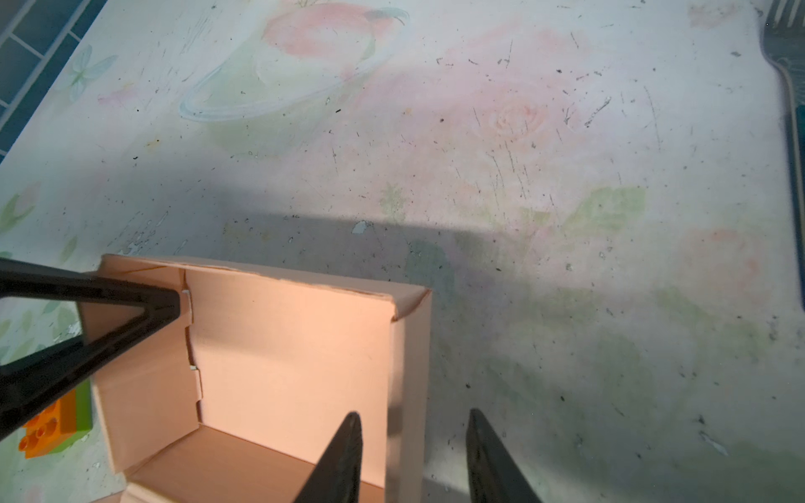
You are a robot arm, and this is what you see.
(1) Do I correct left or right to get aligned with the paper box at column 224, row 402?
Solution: left
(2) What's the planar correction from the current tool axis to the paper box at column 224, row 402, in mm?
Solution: left 110 millimetres, down 60 millimetres
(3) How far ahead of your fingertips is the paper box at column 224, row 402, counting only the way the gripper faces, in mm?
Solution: 58 millimetres
